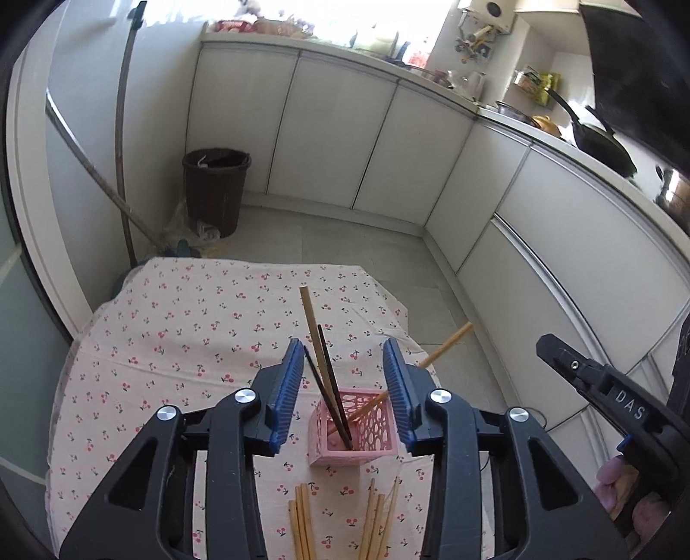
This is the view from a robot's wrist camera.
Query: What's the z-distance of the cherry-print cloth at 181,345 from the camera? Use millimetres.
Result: 331
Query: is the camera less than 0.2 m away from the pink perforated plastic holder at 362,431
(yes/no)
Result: no
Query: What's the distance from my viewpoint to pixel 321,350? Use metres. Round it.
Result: 0.23
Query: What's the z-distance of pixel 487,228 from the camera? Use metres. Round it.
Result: 0.90
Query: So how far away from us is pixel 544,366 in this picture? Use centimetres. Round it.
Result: 59
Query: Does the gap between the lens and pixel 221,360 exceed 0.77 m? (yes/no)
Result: no
